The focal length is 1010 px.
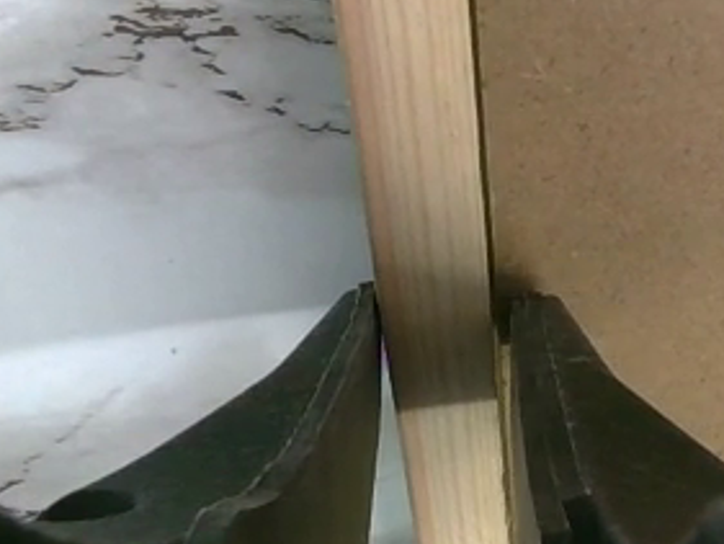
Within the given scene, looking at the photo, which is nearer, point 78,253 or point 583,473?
point 583,473

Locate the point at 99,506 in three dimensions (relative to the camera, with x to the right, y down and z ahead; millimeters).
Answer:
(-19, 17, 78)

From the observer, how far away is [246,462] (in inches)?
3.47

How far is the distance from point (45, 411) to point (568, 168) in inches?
3.56

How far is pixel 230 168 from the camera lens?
14.5 cm

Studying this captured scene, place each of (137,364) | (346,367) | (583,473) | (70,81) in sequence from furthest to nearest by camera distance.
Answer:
(137,364)
(70,81)
(346,367)
(583,473)

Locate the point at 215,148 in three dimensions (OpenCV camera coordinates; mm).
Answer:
(-20, -17, 143)

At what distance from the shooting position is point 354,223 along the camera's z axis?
0.499 feet

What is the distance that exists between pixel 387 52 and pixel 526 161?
3.4 centimetres

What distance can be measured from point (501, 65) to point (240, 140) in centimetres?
3.7

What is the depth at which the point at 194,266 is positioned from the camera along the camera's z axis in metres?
0.154

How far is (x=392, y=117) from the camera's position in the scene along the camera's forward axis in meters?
0.121

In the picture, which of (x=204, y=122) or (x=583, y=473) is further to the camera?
(x=204, y=122)

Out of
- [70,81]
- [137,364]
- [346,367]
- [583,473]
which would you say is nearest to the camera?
[583,473]

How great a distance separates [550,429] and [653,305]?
71 millimetres

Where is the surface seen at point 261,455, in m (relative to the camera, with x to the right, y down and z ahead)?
(-0.008, 0.015, 0.090)

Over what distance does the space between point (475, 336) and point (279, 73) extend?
0.045 meters

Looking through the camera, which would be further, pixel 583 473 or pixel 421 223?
pixel 421 223

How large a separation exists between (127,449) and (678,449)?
4.35 inches

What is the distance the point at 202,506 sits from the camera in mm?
79

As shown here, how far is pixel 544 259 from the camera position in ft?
0.500

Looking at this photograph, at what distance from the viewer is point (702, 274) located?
0.154 meters

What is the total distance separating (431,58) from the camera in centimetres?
11.7
